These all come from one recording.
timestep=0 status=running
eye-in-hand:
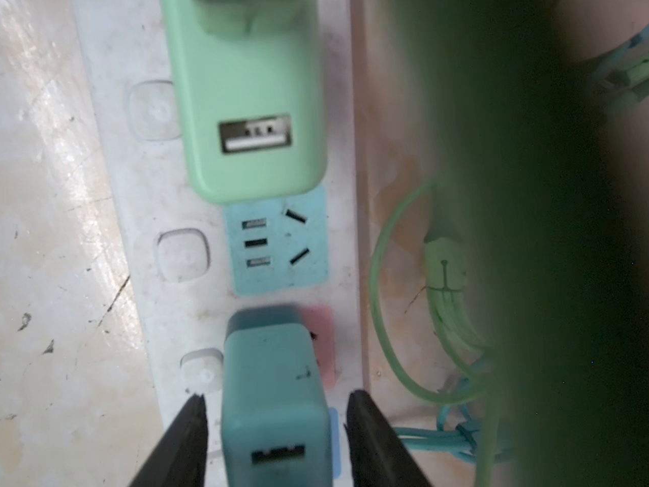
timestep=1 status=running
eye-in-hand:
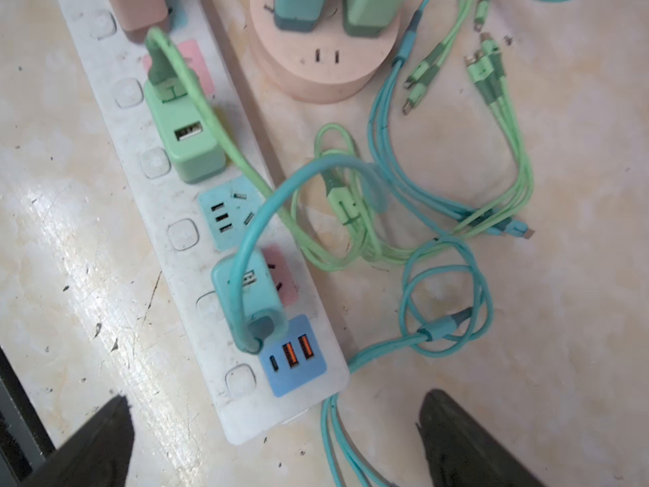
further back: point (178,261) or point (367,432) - Point (367,432).
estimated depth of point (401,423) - 25.3cm.
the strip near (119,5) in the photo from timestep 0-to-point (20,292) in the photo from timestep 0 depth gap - 4.1cm.
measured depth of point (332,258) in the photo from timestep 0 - 12.1cm.
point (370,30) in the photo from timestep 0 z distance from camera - 12.9cm.
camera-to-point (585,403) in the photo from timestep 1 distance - 29.2cm.
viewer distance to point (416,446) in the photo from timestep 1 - 25.5cm.
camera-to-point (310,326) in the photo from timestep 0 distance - 12.7cm.
